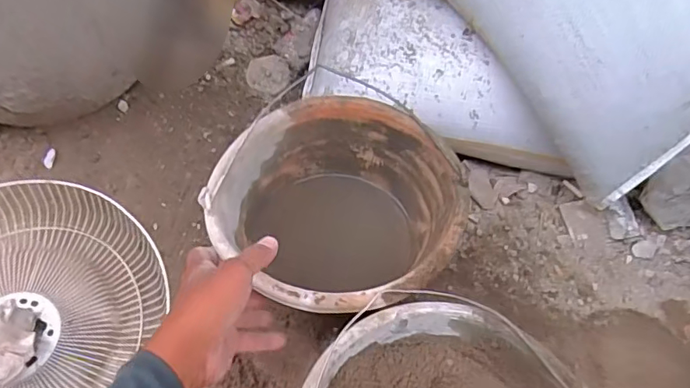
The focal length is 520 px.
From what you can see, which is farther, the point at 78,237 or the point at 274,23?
the point at 274,23

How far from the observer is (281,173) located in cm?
60.1

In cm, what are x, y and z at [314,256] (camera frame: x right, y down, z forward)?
(-3.8, 7.8, 64.5)

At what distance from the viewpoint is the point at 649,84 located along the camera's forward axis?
20.45 inches

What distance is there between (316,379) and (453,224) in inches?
7.40

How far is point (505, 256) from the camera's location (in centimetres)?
65.3

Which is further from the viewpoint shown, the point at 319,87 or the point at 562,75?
the point at 319,87

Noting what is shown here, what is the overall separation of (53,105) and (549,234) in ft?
2.10

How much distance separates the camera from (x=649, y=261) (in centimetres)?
64.4

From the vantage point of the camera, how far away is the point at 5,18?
0.50 m

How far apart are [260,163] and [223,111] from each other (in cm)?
20.5

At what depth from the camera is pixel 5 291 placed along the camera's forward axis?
58.7cm

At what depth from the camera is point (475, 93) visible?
0.62 m

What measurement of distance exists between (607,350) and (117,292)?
0.56 m

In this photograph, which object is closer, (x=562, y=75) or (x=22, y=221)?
(x=562, y=75)

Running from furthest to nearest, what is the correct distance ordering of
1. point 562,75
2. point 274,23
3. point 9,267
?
point 274,23
point 9,267
point 562,75

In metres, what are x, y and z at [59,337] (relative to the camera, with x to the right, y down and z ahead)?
(-0.313, 0.157, 0.556)

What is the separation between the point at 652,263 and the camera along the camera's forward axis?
643mm

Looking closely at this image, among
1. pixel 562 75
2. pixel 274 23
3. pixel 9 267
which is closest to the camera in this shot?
pixel 562 75

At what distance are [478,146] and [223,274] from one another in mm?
386

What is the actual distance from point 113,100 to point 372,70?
1.168 ft

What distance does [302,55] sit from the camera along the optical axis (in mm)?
759

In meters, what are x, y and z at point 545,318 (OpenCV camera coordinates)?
(0.234, 0.145, 0.616)
